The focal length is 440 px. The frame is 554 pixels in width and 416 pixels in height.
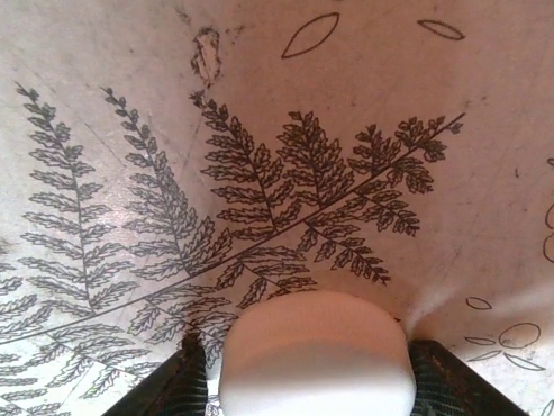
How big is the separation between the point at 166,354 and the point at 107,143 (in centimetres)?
4.9

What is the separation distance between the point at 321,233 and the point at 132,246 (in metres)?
0.034

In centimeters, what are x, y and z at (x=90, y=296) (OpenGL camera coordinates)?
(-3.6, -1.7, -8.7)

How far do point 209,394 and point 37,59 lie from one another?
7.7cm

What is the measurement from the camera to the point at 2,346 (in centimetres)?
9.5

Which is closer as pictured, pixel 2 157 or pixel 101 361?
pixel 2 157

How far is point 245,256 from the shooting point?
81 millimetres

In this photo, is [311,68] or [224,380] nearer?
[311,68]

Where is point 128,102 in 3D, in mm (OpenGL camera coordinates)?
(-22, 16, -66)

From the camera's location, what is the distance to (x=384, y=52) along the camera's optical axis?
0.200 feet

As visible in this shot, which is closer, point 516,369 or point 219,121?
point 219,121

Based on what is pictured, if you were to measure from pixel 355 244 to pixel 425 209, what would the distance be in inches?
0.54

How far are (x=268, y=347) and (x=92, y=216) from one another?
0.039 m

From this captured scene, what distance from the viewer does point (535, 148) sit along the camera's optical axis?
68mm

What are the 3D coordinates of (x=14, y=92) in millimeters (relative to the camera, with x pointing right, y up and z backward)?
(-39, 17, -66)

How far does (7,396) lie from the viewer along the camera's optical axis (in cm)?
10.4

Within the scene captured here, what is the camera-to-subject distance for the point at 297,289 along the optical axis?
0.084 meters

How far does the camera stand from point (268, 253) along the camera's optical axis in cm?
8.0

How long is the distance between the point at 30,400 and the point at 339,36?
0.106 metres

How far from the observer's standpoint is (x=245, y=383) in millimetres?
82

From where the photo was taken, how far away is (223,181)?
0.073 m
